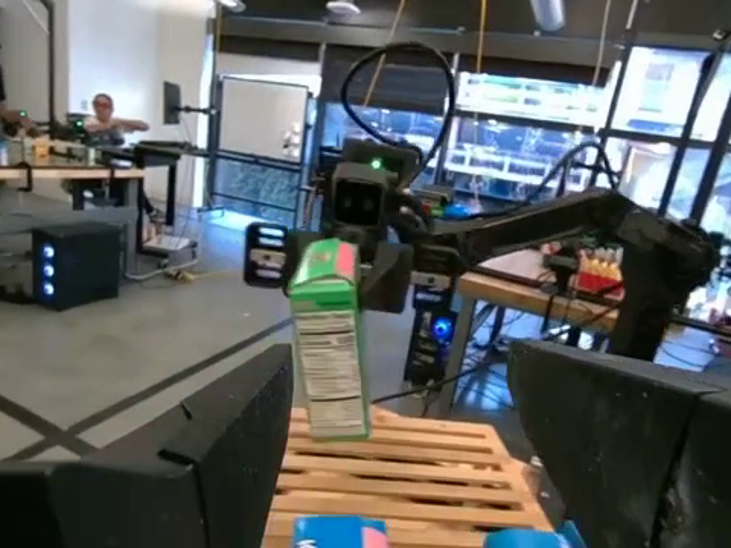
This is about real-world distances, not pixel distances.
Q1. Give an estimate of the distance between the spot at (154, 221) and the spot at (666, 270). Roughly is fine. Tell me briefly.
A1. Close to 3.9 m.

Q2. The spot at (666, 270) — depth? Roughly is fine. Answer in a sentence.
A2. It's about 0.5 m away.

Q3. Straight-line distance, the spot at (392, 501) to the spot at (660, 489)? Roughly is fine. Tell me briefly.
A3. Straight line: 0.4 m.

